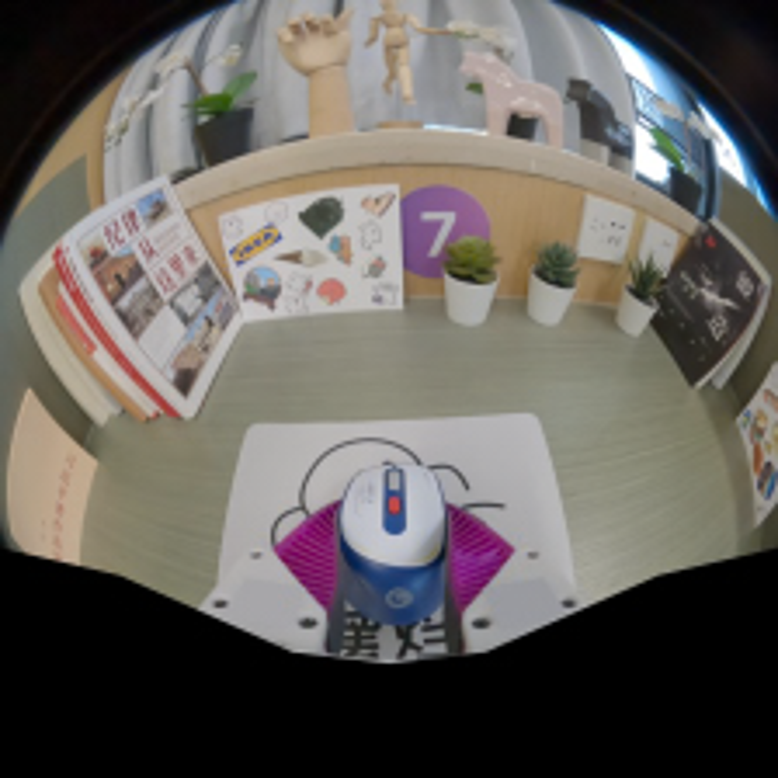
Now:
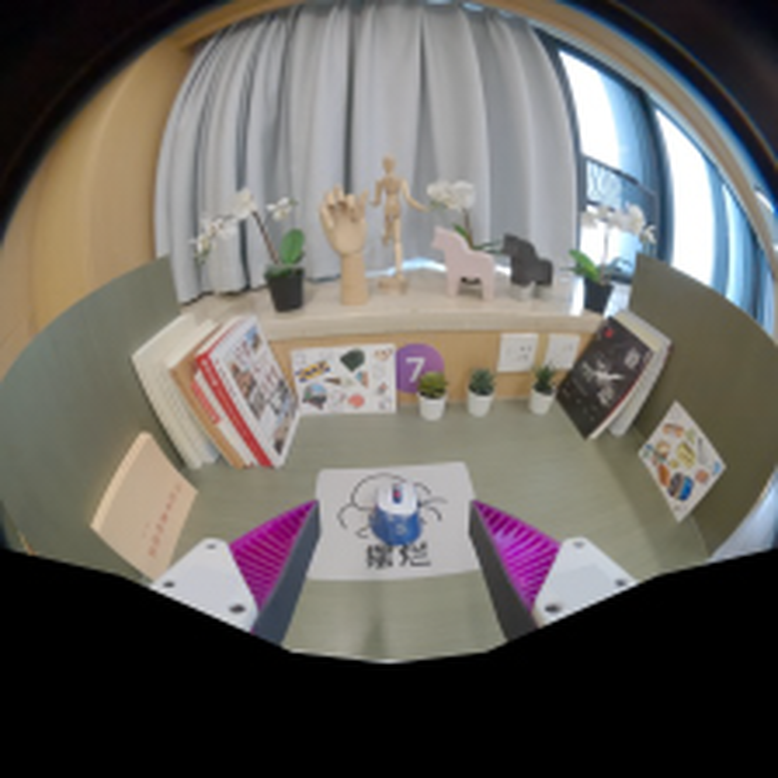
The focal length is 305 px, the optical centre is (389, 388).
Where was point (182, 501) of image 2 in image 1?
[78, 482]
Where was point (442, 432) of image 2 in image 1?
[490, 349]
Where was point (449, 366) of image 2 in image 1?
[500, 232]
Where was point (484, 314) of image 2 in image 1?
[558, 155]
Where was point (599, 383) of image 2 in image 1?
[707, 307]
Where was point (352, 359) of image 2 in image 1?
[321, 216]
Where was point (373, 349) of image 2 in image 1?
[358, 195]
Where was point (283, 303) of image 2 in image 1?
[214, 155]
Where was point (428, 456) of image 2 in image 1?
[467, 399]
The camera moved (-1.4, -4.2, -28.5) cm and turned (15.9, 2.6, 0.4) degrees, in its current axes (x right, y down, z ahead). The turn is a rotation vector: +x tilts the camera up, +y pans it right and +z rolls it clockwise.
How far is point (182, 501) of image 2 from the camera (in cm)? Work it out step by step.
In image 1: (78, 482)
Lens distortion: too large to triangulate
Depth ≈ 41.8 cm
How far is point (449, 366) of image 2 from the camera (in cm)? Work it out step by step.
In image 1: (500, 232)
Lens distortion: too large to triangulate
Depth ≈ 62.9 cm
